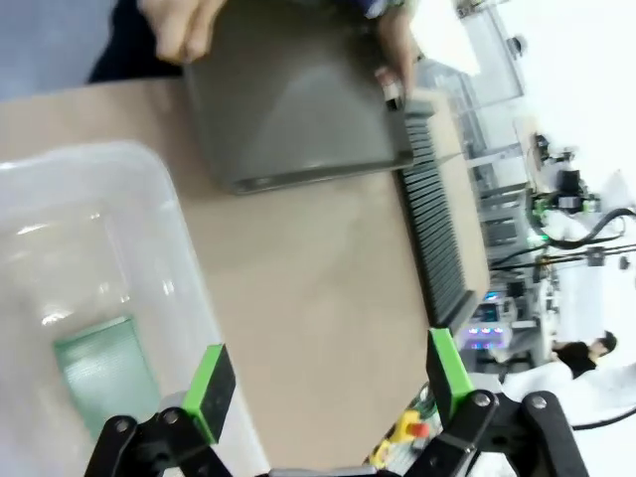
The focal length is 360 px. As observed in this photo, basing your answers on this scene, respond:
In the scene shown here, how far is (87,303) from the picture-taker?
0.267 m

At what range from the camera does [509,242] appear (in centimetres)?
230.8

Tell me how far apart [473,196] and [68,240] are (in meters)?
0.983

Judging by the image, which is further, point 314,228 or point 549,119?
point 549,119

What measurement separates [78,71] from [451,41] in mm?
1262

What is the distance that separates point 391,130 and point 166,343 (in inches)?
17.79

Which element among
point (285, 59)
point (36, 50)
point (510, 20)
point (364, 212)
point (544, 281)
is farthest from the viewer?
point (510, 20)

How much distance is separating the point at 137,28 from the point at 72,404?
0.392 m

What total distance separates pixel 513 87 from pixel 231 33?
3679mm

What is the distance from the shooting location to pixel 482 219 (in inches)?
96.51

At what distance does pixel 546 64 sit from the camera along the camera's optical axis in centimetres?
291.3

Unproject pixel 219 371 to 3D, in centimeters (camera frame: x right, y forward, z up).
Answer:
(-3.6, 12.3, -4.7)

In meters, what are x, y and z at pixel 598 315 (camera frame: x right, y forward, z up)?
(1.982, 1.963, -0.507)

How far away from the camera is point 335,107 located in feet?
1.528

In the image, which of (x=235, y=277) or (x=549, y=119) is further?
(x=549, y=119)

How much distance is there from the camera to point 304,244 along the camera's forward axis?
0.471 metres

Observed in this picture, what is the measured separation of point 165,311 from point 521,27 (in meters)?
4.207

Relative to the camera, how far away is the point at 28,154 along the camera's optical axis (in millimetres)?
235

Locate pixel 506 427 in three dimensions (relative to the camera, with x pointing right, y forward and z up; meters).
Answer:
(0.054, 0.084, -0.053)

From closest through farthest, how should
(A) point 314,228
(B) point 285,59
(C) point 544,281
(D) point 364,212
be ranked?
(B) point 285,59 → (A) point 314,228 → (D) point 364,212 → (C) point 544,281

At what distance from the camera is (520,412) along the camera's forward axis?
0.088 meters

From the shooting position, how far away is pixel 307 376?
1.466 ft
